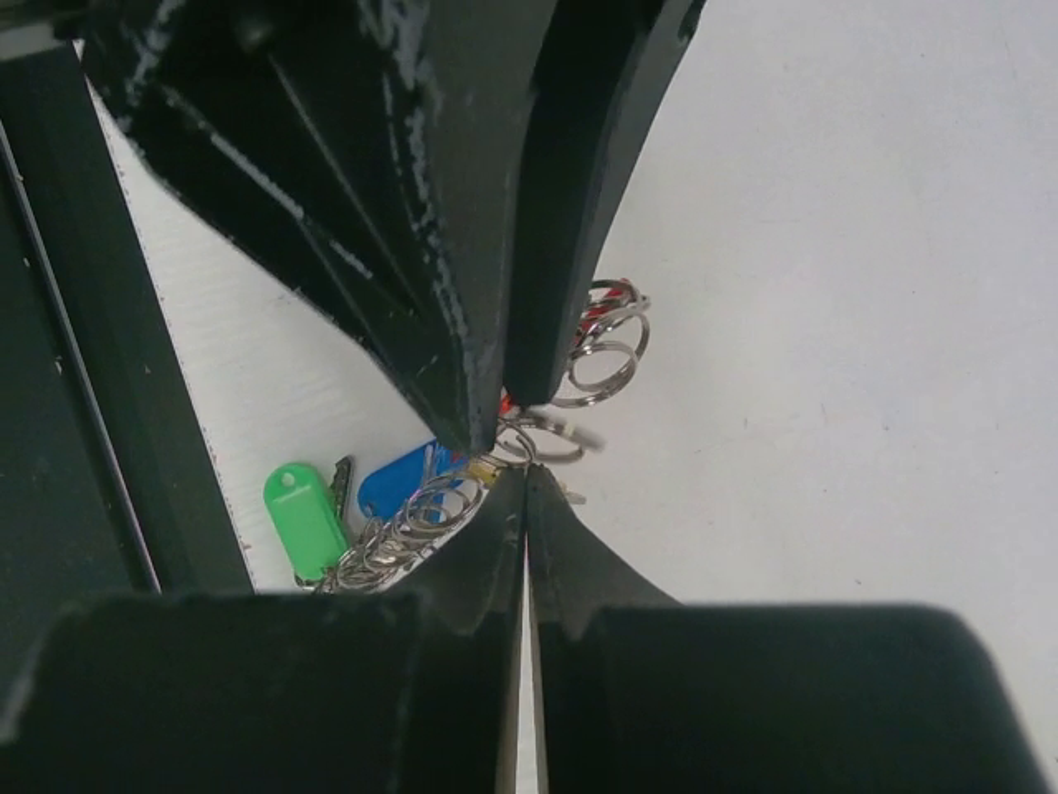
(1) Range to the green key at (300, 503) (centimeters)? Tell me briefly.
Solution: In camera coordinates, the green key at (300, 503) has a depth of 24.9 cm.
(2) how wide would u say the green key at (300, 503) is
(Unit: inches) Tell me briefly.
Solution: The green key at (300, 503) has a width of 0.9 in.
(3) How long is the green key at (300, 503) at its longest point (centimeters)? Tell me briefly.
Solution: The longest measurement of the green key at (300, 503) is around 4.3 cm.
